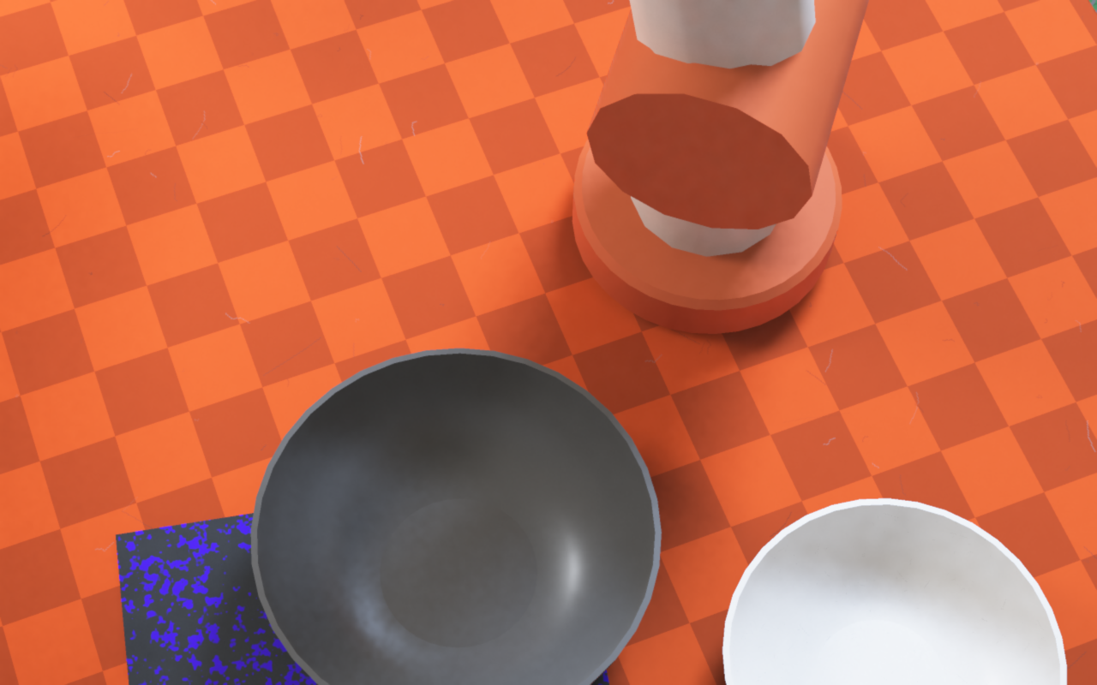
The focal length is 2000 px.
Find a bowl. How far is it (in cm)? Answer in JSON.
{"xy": [456, 527], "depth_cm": 100.4}
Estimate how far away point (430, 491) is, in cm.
101.2
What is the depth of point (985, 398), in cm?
104.8
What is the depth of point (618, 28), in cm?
114.9
